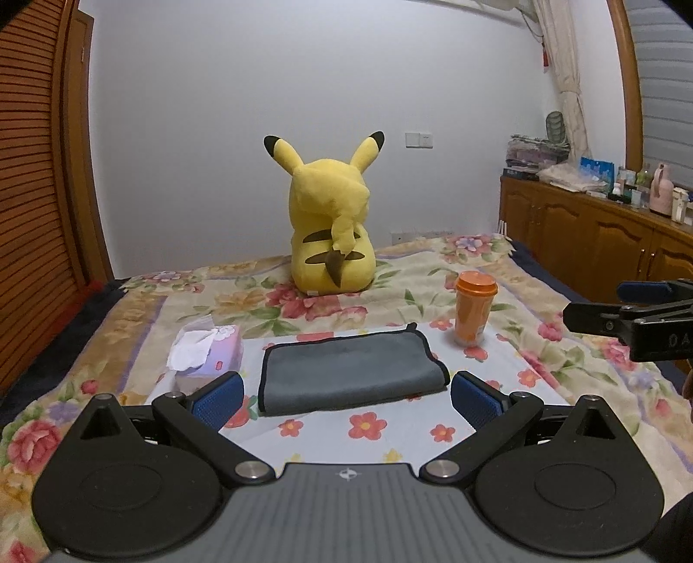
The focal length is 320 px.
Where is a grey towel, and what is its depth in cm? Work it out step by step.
Location: (353, 372)
Edge pixels: (259, 384), (435, 357)
Size in the image = √((435 - 259)² + (384 - 357)²) = 178 px
Actual size ≈ 30.1 cm
Depth = focal length × actual size / size in the image = 320 × 30.1 / 178 = 54.1 cm
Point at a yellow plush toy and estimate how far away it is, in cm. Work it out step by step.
Location: (331, 225)
Edge pixels: (324, 158), (328, 294)
Size in the image = √((328 - 324)² + (294 - 158)²) = 136 px
Actual size ≈ 36.5 cm
Depth = focal length × actual size / size in the image = 320 × 36.5 / 136 = 85.9 cm
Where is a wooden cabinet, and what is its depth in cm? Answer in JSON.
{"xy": [597, 242], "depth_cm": 116.4}
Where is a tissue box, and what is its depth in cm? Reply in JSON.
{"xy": [212, 353], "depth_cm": 49.3}
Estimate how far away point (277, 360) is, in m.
0.564
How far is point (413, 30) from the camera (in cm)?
138.2
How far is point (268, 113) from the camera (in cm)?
149.1
